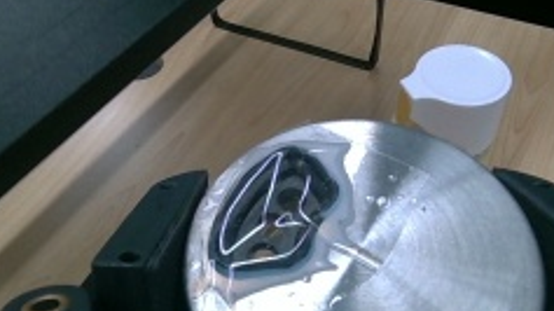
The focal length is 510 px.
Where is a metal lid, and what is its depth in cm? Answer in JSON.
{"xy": [365, 265], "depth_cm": 7.9}
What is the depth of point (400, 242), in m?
0.08
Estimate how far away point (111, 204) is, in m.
0.56
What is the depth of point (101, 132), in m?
0.63
